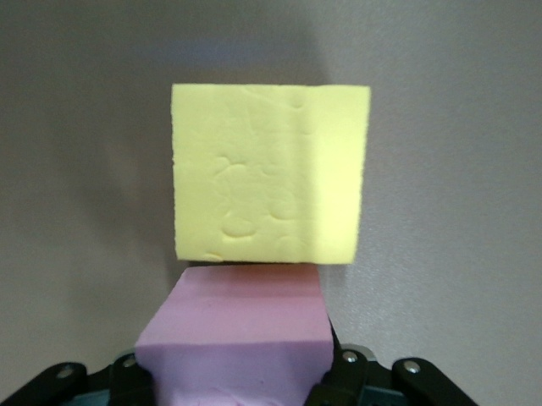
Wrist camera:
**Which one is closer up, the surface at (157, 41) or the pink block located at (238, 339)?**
the pink block located at (238, 339)

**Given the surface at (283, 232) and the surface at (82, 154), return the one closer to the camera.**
the surface at (283, 232)

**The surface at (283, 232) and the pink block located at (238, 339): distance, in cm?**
3.6 cm

